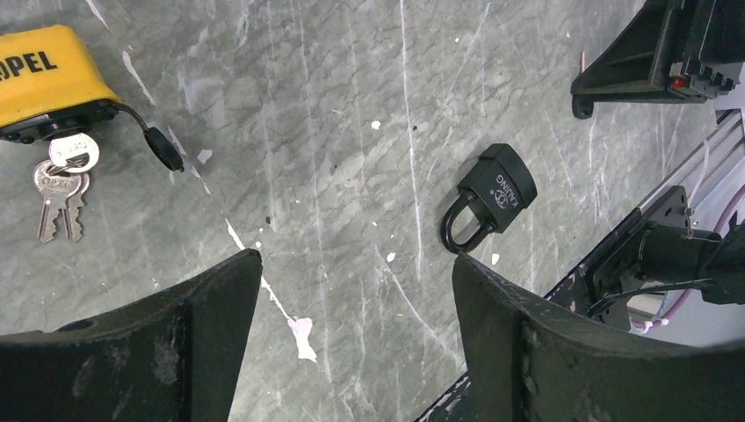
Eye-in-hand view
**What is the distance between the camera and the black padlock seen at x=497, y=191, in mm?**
~289 mm

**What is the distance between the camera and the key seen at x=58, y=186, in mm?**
~183 mm

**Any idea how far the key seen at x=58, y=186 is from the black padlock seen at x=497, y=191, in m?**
~0.271 m

